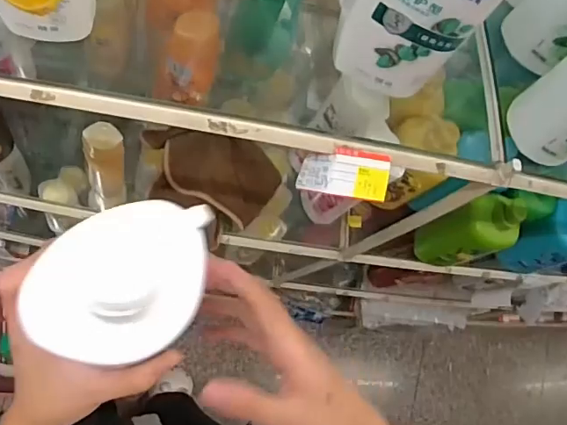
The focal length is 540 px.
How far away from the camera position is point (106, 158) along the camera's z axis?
561mm

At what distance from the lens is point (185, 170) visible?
2.268 ft

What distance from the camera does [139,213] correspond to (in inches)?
9.38

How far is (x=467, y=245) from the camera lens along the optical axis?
0.690 metres

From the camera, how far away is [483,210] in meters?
0.645

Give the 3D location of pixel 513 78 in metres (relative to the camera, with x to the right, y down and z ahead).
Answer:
(0.230, -0.113, 0.477)

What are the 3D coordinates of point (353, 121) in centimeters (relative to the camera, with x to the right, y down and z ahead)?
(8.0, -9.6, 59.2)

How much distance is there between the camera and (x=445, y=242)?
726mm

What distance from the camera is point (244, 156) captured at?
0.696 metres

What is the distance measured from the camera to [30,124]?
1.333 metres

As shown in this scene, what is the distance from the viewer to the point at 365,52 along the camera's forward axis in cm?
37.9
